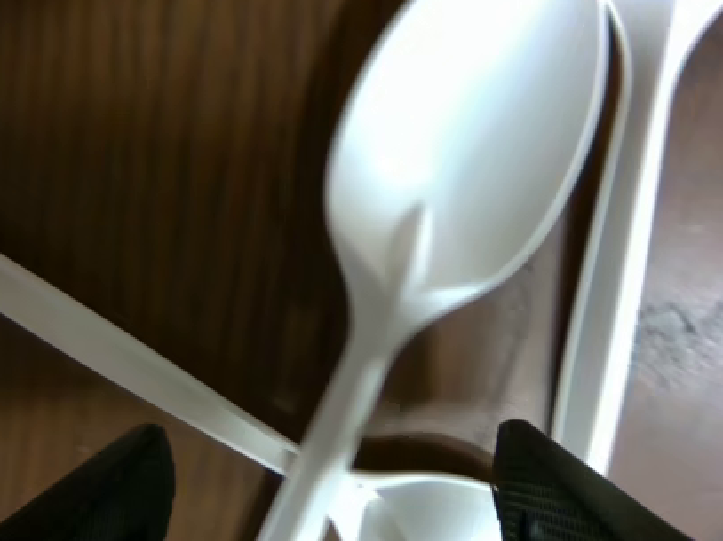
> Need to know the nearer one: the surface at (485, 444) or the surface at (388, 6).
The surface at (388, 6)
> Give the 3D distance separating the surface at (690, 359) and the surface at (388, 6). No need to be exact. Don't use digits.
Nine centimetres
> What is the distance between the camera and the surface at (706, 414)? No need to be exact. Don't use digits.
Twelve centimetres
